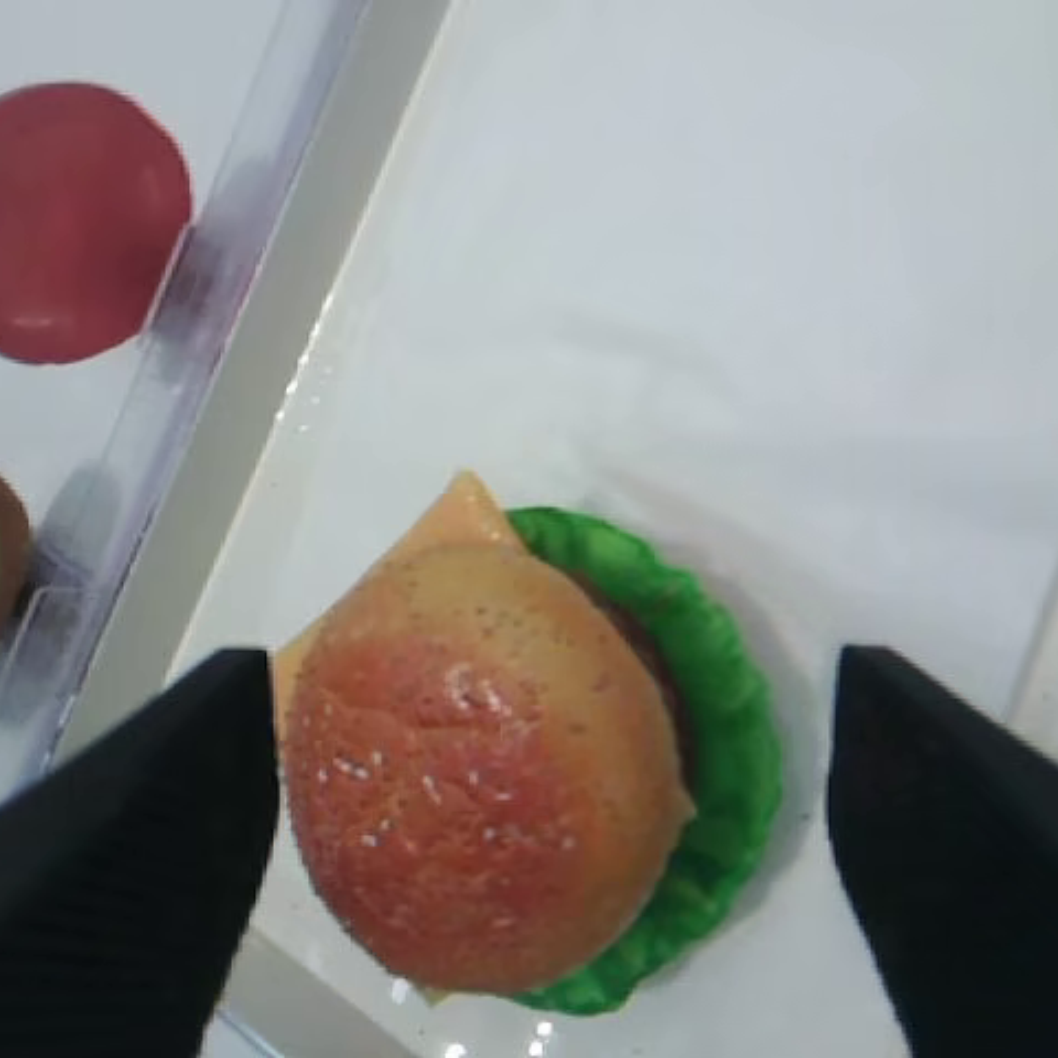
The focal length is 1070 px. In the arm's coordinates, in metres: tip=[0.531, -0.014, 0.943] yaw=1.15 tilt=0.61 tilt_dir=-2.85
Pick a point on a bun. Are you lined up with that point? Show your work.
Bun: at (483, 763)
Spot straight below the gripper: (814, 641)
Offset right in the picture ~ -0.041 m
Offset up in the picture ~ -0.018 m
Picture right, in the arm's axes = (cos(yaw), sin(yaw)) = (cos(1.15), sin(1.15)) = (0.408, 0.913)
Picture up, in the arm's axes = (-sin(yaw), cos(yaw)) = (-0.913, 0.408)
Move = offset right * picture right + offset up * picture up = -0.041 * (0.408, 0.913) + (-0.018) * (-0.913, 0.408) = (0.000, -0.045) m
Target = tip + move = (0.531, -0.014) + (0.000, -0.045) = (0.531, -0.059) m
Length of the move = sqrt(0.000**2 + (-0.045)**2) = 0.045 m
Lined up (within 0.02 m)? 0.045 >= 0.02, so no
